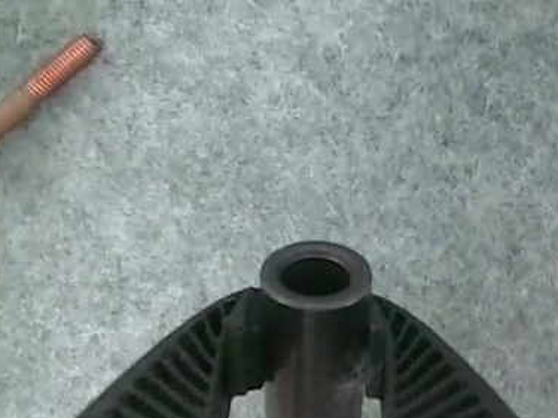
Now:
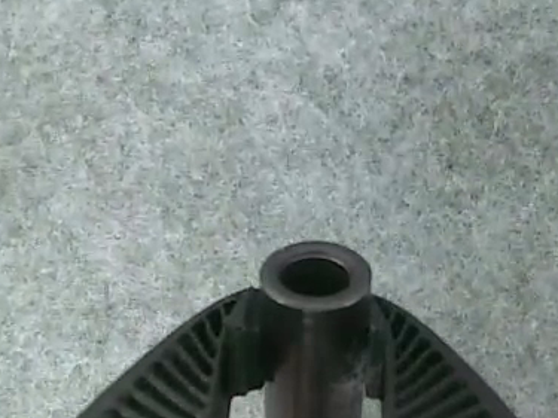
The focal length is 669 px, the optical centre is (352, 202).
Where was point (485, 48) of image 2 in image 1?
[480, 27]
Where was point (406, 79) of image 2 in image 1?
[403, 58]
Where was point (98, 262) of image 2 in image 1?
[111, 238]
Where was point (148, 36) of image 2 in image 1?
[151, 18]
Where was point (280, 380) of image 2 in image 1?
on the gripper
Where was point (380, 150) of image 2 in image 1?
[377, 128]
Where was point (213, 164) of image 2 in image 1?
[218, 143]
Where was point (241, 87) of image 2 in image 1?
[243, 67]
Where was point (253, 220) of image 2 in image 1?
[258, 196]
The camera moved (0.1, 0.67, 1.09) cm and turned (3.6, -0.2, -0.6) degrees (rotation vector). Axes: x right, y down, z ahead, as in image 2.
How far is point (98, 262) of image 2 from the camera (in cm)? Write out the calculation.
Same point in image 1: (111, 238)
Lens distortion: small
With the camera's turn undone = (111, 238) rotated by (-3.6, 0.2, 0.6) degrees = (112, 278)
Disparity in y = 278 − 262 = 16 px
Pixels from centre = 278 − 202 = 76 px
Depth = (focal length × move down − pixels from centre × move ahead) ÷ disparity = (669 × 0.67 − 76 × 1.09) ÷ 16 = (448.23 − 82.84) ÷ 16 = 365.39 ÷ 16 = 22.8 cm
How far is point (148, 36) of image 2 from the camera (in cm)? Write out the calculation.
Same point in image 1: (151, 18)
Lens distortion: small
With the camera's turn undone = (151, 18) rotated by (-3.6, 0.2, 0.6) degrees = (158, 61)
Disparity in y = 61 − 36 = 25 px
Pixels from centre = 61 − 202 = -141 px
Depth = (focal length × move down − pixels from centre × move ahead) ÷ disparity = (669 × 0.67 − (-141) × 1.09) ÷ 25 = (448.23 − (-153.69)) ÷ 25 = 601.92 ÷ 25 = 24.1 cm
